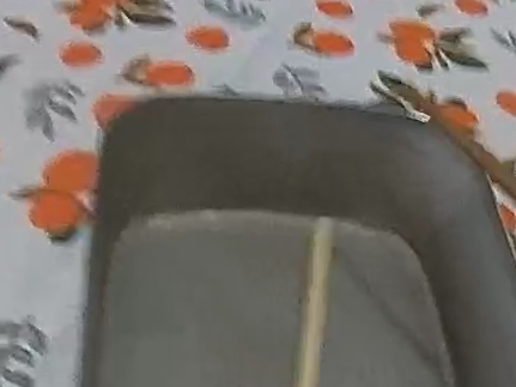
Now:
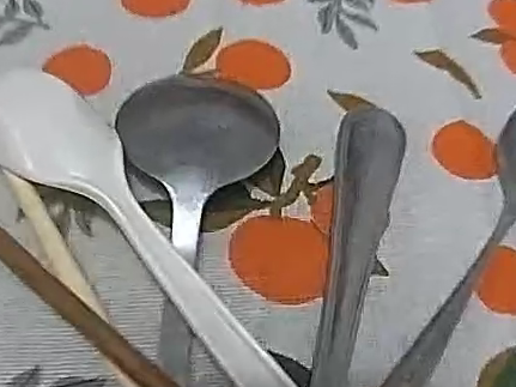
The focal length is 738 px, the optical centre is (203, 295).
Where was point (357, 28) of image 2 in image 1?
out of view
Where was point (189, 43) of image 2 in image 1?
out of view
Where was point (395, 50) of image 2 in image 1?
out of view
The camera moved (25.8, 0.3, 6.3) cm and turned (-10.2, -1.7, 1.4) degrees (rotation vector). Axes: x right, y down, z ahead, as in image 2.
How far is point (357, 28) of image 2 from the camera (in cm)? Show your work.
Match in image 1: out of view, so can't triangulate
Depth: about 22.3 cm
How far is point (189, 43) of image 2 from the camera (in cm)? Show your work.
Match in image 1: out of view, so can't triangulate
Depth: about 21.4 cm
